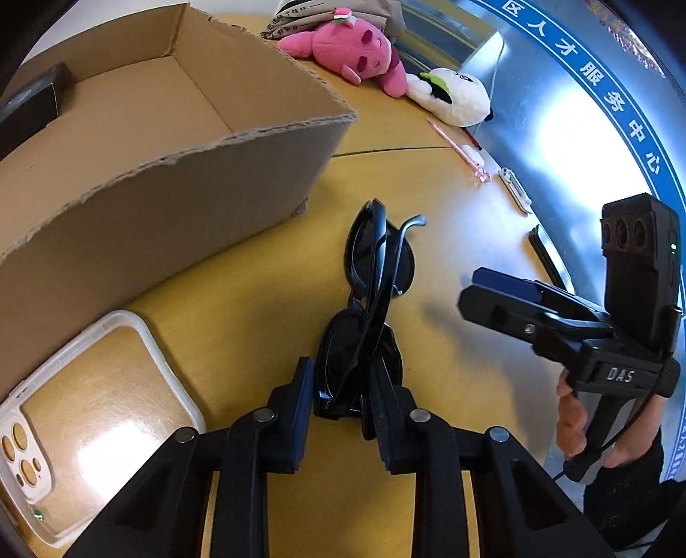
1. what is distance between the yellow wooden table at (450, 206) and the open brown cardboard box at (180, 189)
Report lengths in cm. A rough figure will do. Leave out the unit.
27
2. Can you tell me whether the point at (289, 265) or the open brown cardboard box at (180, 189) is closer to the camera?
open brown cardboard box at (180, 189)
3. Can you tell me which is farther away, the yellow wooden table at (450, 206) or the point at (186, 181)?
yellow wooden table at (450, 206)
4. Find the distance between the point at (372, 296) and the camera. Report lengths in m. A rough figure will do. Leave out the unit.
0.13
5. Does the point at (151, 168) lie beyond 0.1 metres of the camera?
no
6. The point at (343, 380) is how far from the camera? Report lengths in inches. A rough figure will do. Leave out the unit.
5
